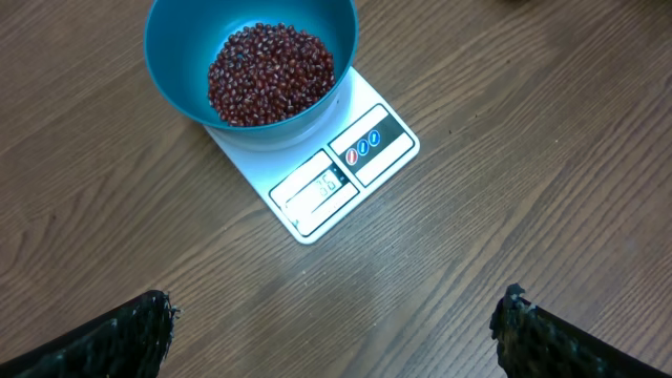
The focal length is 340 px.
Operator: What's the lateral misalignment of the white scale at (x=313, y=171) relative to the jaws? Use inches.
Robot: 0.9 to the left
Operator: Is the fingertip distance to the blue bowl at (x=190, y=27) shorter than 20 inches? (Y/N)
Robot: Y
Operator: Tell me the along-axis distance from the gripper's tips to the white scale. Use inches.
Robot: 9.0
